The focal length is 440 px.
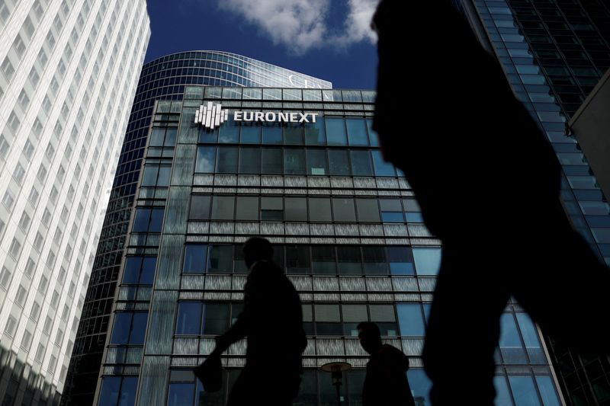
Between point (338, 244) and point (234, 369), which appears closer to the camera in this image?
point (234, 369)

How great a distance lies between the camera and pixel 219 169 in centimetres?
2892

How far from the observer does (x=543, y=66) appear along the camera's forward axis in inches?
2192

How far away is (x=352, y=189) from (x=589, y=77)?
146 feet

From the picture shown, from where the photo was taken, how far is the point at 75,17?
2852 inches

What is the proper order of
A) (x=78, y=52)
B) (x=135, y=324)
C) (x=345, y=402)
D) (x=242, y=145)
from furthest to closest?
(x=78, y=52)
(x=242, y=145)
(x=135, y=324)
(x=345, y=402)

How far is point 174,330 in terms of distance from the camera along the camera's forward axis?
22.8 meters

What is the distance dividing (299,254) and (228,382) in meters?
7.92

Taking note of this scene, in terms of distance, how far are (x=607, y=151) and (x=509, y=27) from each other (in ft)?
199

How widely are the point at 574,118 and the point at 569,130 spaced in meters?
0.97

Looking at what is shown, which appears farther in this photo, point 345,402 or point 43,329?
point 43,329

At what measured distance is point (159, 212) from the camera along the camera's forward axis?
28.4 meters

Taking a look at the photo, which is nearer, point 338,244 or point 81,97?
point 338,244

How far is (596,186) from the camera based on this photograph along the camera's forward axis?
4428 centimetres

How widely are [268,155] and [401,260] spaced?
11.1m

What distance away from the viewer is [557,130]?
49.3 m

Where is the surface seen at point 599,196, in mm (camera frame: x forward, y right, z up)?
(43219, 28885, 673)

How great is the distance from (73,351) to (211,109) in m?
65.0

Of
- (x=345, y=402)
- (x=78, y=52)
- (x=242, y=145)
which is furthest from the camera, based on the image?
(x=78, y=52)

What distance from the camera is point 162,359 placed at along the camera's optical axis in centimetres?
2191

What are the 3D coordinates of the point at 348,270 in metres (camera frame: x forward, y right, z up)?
(25.39, 2.52, -3.86)

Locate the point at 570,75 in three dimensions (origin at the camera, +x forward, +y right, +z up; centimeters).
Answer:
(5484, 3305, 1593)

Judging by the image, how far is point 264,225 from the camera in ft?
87.7
